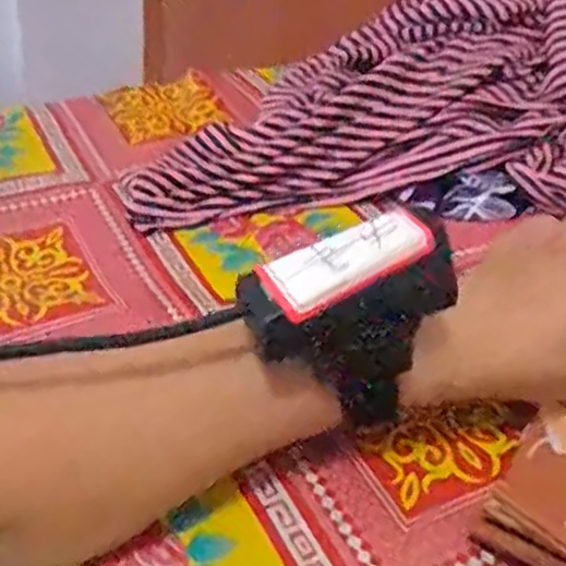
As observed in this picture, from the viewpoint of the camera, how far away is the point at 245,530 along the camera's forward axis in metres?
0.298

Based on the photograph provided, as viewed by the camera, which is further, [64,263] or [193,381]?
[64,263]

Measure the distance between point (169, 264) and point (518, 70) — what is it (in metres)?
0.247

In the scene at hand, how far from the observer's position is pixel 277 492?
313 millimetres

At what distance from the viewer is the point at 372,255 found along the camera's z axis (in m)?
0.260

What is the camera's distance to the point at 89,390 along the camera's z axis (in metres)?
0.258

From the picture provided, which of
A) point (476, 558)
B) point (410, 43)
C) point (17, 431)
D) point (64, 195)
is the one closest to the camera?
point (17, 431)

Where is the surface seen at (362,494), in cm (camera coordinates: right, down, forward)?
(3.2, 8.5, 31.7)

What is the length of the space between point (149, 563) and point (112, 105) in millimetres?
358

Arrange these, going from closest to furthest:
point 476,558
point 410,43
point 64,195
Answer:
point 476,558 → point 64,195 → point 410,43

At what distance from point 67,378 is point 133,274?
0.563 ft

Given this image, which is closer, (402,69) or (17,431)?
(17,431)

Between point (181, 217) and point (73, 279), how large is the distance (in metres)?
0.073

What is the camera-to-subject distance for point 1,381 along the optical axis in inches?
9.87

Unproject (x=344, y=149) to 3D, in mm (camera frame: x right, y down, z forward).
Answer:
(36, -80, 474)

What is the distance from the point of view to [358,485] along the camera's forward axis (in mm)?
319

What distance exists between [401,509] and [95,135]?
32.6 cm

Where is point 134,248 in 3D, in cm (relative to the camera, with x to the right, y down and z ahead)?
(-8.3, -2.0, 43.3)

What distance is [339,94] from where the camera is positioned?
0.476 m

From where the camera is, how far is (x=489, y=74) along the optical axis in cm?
49.2

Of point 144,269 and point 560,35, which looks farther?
point 560,35

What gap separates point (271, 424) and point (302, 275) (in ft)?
0.206

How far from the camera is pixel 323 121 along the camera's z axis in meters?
0.473
